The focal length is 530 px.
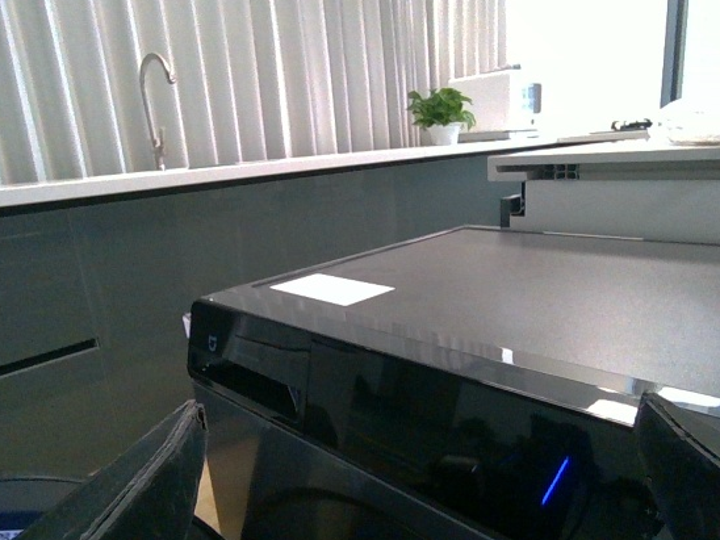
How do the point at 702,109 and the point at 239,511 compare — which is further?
the point at 702,109

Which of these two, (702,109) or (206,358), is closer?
(206,358)

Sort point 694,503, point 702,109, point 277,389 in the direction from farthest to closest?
point 702,109 → point 277,389 → point 694,503

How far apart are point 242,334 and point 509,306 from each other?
0.25m

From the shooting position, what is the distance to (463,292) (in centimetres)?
52.2

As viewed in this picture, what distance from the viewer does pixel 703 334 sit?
368mm

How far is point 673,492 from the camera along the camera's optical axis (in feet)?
0.28

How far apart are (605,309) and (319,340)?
0.24m

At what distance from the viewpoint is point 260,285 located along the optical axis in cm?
59.3

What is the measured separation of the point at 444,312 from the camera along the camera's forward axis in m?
0.46

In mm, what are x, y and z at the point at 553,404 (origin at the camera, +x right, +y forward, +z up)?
(107, 283, -74)

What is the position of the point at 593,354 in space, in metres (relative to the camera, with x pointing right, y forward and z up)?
(0.157, 0.347, -0.057)

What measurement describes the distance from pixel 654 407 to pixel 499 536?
25.8 cm

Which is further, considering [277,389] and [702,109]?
[702,109]

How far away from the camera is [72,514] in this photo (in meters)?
0.07

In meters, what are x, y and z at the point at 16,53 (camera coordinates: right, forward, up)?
(-0.963, 1.488, 0.608)

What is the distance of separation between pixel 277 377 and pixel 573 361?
0.816 ft

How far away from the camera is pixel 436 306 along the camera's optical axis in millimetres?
474

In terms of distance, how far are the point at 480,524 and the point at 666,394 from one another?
13.5cm

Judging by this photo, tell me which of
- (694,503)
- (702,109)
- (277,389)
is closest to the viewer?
(694,503)

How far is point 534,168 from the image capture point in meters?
0.82

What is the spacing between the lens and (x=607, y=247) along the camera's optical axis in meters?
0.68

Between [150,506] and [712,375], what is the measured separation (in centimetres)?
33.3
